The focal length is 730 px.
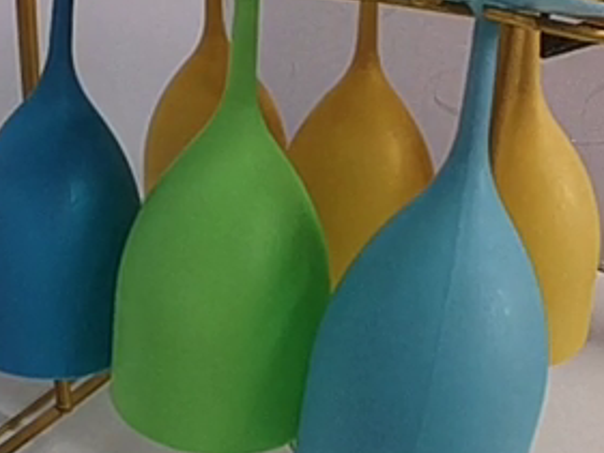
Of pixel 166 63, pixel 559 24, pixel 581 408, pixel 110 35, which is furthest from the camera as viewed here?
pixel 166 63

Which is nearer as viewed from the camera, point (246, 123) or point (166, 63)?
point (246, 123)

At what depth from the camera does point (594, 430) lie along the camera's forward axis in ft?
1.748

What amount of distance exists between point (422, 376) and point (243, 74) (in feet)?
0.368

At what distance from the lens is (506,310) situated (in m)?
0.213

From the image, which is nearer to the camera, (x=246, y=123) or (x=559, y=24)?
(x=559, y=24)

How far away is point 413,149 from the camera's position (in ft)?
1.109

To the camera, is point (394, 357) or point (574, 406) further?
point (574, 406)

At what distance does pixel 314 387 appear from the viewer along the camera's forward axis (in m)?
0.244

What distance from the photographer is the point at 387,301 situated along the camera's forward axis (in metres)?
0.219

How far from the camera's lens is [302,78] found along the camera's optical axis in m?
0.896

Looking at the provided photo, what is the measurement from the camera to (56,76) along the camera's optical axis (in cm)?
27.4

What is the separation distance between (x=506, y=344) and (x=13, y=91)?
56.0cm

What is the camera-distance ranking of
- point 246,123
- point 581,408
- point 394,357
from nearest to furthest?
1. point 394,357
2. point 246,123
3. point 581,408

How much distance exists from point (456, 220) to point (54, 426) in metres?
0.390

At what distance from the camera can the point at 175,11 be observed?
82.4 cm

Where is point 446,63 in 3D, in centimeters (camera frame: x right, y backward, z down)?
(16.3, -80.0, -18.2)

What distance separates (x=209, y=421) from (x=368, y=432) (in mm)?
60

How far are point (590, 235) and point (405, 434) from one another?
123 mm

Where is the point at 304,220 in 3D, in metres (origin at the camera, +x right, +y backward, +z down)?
(0.001, -0.248, -0.002)

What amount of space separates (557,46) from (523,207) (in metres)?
0.109

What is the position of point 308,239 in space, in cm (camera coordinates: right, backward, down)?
(0.2, -24.9, 0.4)

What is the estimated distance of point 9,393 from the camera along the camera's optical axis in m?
0.522
